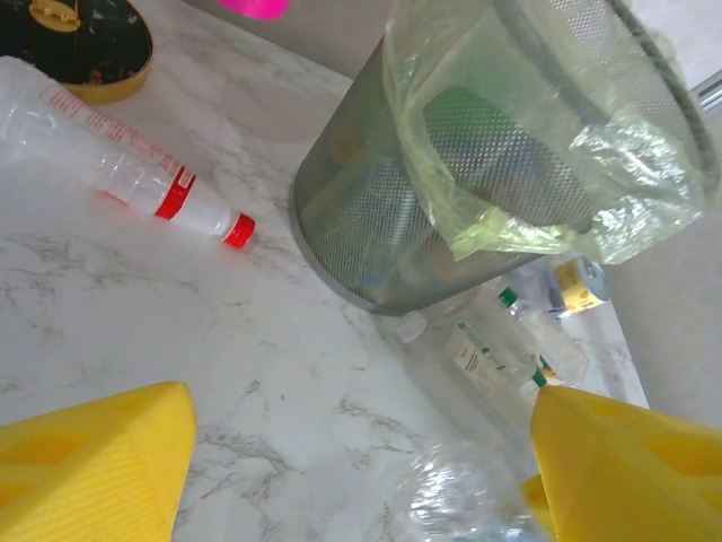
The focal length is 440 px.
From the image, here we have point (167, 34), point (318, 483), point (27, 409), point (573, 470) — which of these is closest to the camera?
point (573, 470)

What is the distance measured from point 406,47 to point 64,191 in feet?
0.904

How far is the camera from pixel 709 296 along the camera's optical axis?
0.695m

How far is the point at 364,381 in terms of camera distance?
1.361 ft

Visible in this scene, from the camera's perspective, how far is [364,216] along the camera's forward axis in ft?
1.191

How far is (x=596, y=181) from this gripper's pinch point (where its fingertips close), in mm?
195

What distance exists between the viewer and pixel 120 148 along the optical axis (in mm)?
319

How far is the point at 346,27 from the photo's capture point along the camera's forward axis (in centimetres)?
56.5

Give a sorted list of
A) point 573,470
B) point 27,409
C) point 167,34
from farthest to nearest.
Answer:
point 167,34 > point 27,409 > point 573,470

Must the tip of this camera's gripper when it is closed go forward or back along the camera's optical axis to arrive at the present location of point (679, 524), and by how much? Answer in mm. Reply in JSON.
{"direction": "back", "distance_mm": 42}

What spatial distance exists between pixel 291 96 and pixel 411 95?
0.988ft

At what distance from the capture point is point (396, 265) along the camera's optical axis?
38.3 cm

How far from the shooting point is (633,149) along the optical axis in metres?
0.215

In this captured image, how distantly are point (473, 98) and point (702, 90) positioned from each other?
0.732 metres

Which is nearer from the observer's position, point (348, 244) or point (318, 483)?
point (318, 483)

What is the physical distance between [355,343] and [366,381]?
36mm

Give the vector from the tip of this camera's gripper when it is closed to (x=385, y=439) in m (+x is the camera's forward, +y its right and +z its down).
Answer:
(0.304, 0.022, 0.125)

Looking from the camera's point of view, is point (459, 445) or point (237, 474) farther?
point (459, 445)

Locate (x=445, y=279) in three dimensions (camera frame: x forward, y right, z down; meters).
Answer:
(0.382, 0.074, 0.009)

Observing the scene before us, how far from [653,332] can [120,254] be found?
2.668 feet

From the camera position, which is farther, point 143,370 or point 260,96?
point 260,96

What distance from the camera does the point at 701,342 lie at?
0.693 meters

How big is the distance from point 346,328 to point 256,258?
0.357 ft

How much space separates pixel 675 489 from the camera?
0.185 feet

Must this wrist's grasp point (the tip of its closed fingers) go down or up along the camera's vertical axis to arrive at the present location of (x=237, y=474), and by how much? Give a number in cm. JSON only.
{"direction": "down", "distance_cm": 12.0}

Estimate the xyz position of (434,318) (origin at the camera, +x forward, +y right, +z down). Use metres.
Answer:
(0.462, 0.079, 0.052)

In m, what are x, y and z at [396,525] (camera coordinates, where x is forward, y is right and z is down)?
(0.370, 0.031, 0.217)
